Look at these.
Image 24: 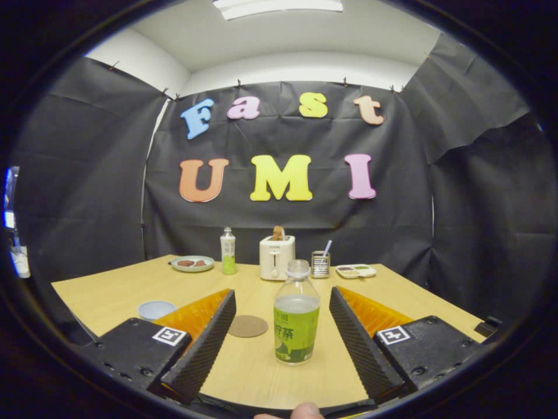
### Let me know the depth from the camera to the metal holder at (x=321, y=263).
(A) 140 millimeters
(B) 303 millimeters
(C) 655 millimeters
(C) 655 millimeters

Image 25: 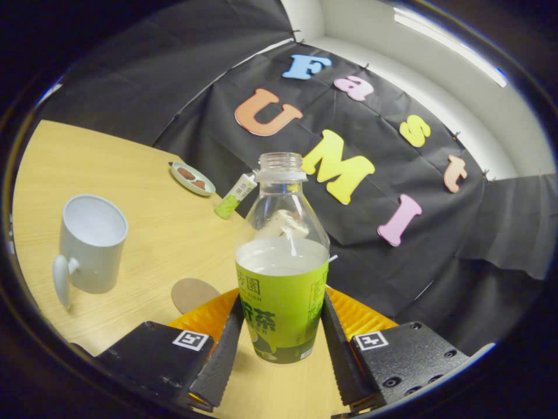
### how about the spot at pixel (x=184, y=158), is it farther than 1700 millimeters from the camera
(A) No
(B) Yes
(A) No

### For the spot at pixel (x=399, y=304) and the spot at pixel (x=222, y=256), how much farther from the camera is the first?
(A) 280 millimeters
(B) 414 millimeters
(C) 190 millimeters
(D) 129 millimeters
(A) 280 millimeters

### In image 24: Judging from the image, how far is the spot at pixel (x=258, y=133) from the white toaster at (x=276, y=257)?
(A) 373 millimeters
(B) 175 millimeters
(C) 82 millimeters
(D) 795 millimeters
(D) 795 millimeters

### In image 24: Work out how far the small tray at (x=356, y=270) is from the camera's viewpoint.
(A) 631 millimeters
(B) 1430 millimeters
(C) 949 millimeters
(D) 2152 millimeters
(A) 631 millimeters

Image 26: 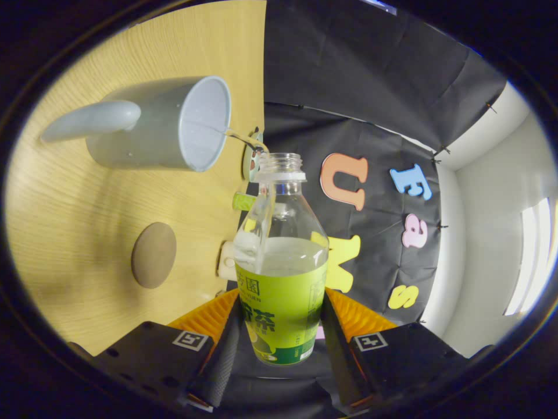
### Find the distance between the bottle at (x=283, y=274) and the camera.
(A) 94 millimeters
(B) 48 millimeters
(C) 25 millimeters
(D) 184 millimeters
(A) 94 millimeters

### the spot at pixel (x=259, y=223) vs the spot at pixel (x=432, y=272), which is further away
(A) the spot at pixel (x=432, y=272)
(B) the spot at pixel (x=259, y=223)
(A) the spot at pixel (x=432, y=272)

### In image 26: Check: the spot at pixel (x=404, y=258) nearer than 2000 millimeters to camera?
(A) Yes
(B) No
(A) Yes

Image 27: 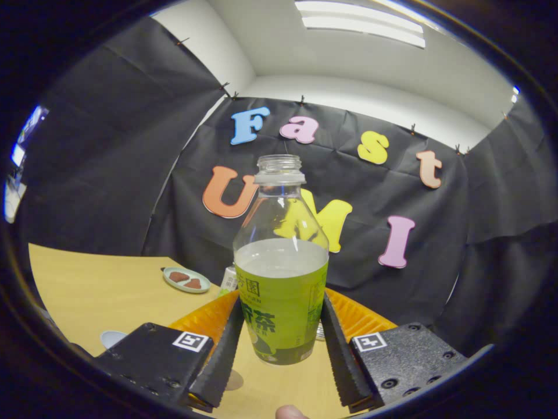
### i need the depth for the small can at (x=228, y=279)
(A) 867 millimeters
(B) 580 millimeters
(B) 580 millimeters

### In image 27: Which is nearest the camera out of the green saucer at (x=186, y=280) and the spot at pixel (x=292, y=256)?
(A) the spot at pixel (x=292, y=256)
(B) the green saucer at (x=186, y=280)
(A) the spot at pixel (x=292, y=256)

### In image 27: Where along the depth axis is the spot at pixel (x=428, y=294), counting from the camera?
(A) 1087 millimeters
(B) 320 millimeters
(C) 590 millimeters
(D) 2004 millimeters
(C) 590 millimeters

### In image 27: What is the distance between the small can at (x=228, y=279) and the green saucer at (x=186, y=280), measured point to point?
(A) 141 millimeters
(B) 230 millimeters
(B) 230 millimeters

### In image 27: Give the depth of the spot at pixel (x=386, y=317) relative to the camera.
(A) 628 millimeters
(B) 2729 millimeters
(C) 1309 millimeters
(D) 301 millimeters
(A) 628 millimeters

